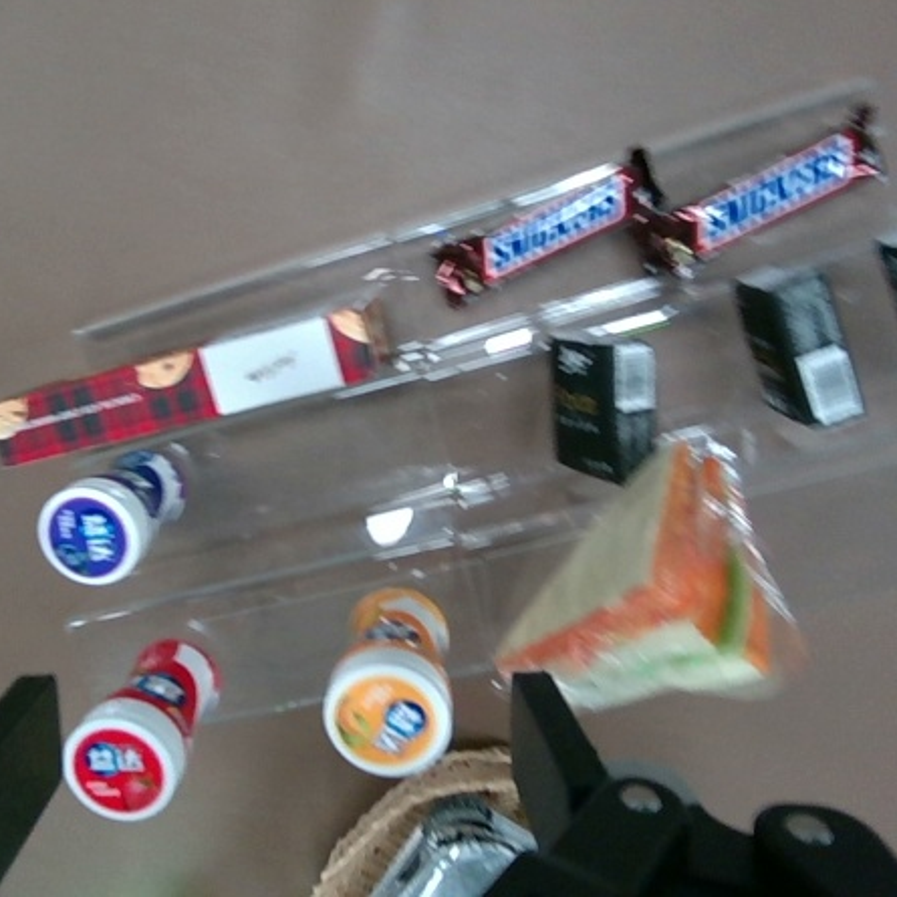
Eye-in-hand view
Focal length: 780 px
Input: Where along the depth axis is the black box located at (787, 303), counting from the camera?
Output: Approx. 36.0 cm
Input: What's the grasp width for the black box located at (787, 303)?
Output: Approx. 4.2 cm
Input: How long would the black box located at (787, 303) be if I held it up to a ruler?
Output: Approx. 7.7 cm
